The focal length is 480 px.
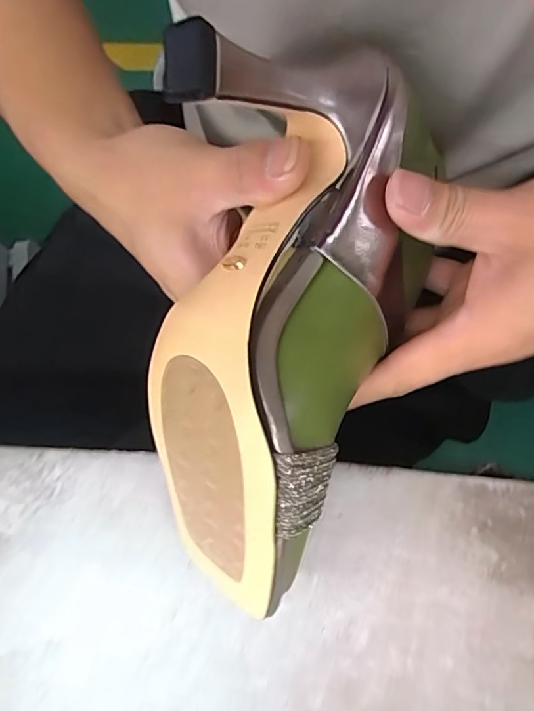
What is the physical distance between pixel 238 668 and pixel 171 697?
31 millimetres

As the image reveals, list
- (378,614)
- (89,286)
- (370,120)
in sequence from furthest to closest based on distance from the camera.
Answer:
(89,286)
(378,614)
(370,120)

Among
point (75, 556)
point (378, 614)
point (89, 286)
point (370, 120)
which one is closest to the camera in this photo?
point (370, 120)

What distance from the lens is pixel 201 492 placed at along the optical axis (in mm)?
187

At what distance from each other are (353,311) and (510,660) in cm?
16.4

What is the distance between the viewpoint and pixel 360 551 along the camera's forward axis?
0.22 metres

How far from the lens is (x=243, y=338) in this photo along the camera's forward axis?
6.72 inches

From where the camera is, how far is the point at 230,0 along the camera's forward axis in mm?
214

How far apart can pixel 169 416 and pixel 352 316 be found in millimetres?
85

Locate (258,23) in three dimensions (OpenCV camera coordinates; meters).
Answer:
(-0.002, -0.140, 0.212)

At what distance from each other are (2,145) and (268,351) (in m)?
1.93

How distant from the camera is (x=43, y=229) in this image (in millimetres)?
1827

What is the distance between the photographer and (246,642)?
21.3cm

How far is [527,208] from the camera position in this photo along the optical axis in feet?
0.61

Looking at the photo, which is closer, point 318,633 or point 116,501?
point 318,633

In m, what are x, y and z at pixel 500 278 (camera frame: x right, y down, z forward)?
(0.095, -0.031, 0.188)

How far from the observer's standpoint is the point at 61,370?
0.46m

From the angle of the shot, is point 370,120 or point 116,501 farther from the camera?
point 116,501

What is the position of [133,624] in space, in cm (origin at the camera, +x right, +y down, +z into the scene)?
(-5.9, 12.3, 22.0)

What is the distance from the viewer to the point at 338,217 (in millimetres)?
194

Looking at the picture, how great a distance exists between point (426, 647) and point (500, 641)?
0.03 metres

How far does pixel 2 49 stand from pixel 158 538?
0.857ft
